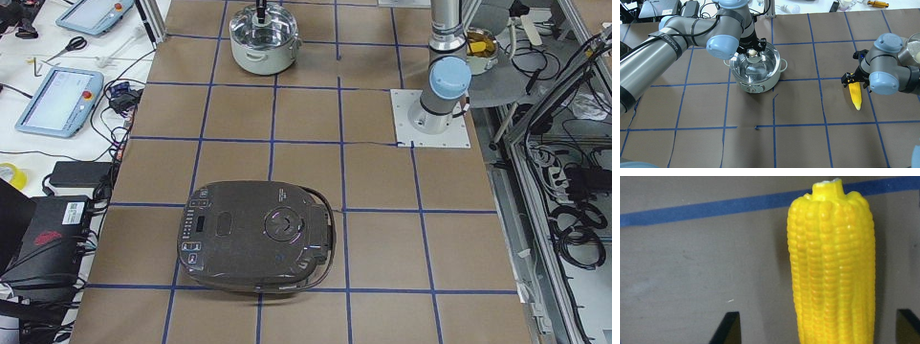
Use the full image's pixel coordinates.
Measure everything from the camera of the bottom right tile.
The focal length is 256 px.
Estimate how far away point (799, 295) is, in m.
0.15
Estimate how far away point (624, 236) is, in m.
0.17
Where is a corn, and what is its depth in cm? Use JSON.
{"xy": [832, 257], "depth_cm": 13.5}
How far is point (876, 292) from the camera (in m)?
0.19
